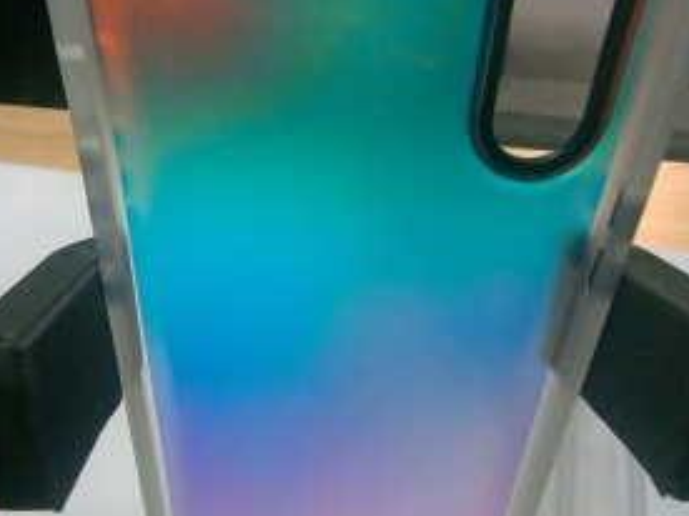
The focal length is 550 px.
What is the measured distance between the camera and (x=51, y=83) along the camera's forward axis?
149.0cm

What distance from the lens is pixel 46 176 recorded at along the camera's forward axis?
0.420m

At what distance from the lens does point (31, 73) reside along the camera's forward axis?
1.446 m

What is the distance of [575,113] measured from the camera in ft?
5.197

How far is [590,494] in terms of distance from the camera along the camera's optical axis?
0.738ft

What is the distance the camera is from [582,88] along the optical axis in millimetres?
1660

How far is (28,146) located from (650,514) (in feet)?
1.751

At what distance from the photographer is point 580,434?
0.242 m

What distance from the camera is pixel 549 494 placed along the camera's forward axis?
0.226m

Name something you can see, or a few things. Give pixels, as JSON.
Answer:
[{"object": "iridescent case", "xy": [336, 226]}]

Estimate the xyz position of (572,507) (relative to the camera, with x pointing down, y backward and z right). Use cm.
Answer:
(10.0, -22.2, 9.1)

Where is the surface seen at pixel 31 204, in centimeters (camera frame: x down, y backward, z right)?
(-4.1, -39.9, -24.0)
